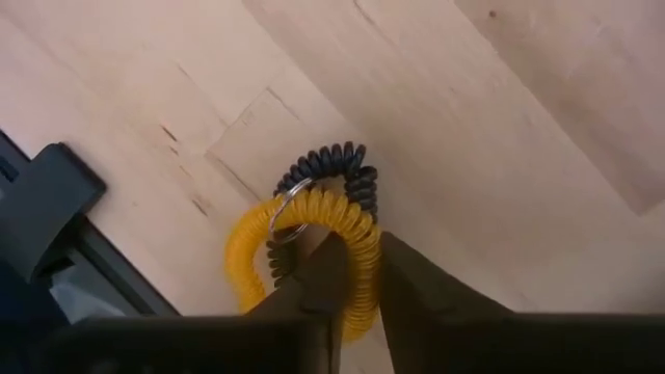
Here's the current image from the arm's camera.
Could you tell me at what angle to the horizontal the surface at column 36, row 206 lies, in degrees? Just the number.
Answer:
5
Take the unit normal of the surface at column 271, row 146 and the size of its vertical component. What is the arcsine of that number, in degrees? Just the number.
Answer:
90
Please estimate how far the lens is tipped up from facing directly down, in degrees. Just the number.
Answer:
16
